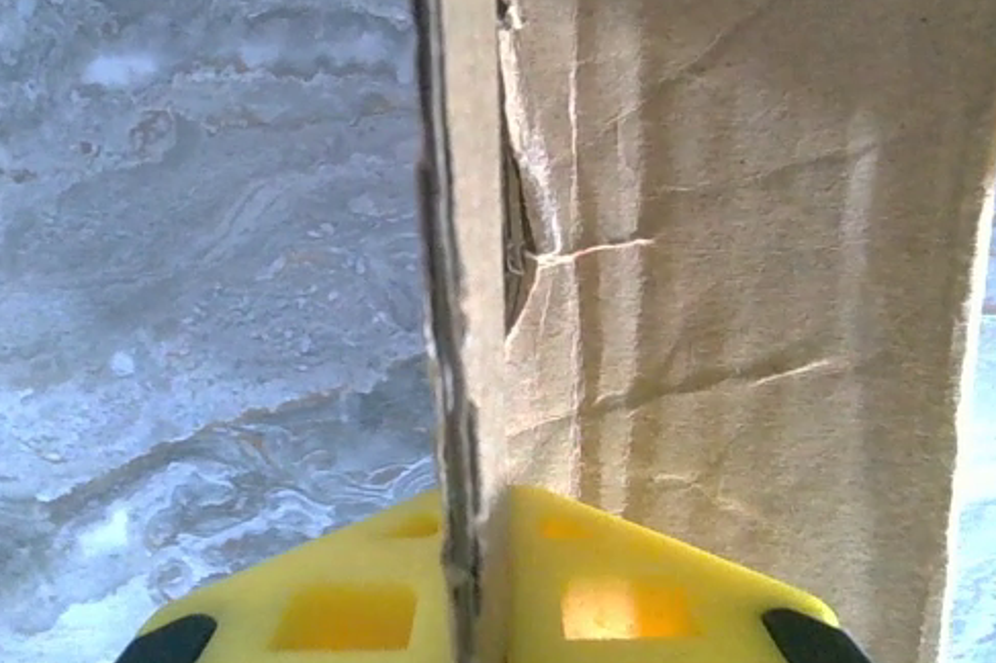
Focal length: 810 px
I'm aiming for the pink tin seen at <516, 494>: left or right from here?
I can't spot any pink tin.
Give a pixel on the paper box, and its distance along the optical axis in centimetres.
<747, 146>, 21.0 centimeters
